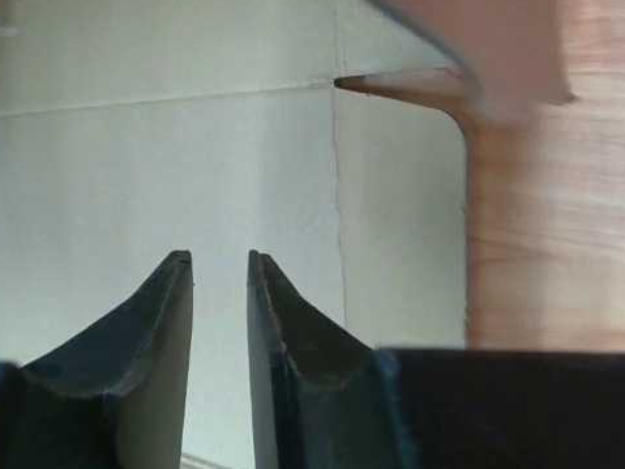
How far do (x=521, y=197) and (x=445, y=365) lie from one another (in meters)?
0.186

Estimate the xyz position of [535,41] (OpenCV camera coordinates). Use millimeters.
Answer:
(73, -64, 196)

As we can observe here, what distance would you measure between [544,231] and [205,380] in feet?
0.555

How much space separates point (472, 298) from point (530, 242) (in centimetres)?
3.0

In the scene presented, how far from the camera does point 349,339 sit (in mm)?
92

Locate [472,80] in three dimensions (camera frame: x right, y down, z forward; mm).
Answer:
(55, -55, 206)

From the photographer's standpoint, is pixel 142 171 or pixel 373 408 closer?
pixel 373 408

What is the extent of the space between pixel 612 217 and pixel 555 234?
0.058ft

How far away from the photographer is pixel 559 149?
0.663ft

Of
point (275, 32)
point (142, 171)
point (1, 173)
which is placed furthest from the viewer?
point (1, 173)

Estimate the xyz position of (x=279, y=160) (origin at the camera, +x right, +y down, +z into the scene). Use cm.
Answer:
(-1.5, -3.2, 23.8)

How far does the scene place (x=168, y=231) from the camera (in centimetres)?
26.8

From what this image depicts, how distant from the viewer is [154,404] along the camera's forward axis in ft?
0.237

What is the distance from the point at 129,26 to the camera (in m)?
0.248

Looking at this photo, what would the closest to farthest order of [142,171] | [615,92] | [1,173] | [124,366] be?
[124,366] → [615,92] → [142,171] → [1,173]

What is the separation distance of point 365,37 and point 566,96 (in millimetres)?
71

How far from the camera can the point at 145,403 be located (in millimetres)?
64

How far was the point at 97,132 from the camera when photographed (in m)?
0.270

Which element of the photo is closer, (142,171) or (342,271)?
(342,271)

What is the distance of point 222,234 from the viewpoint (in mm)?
257

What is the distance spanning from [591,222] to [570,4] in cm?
7.2

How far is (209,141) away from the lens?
0.248 metres
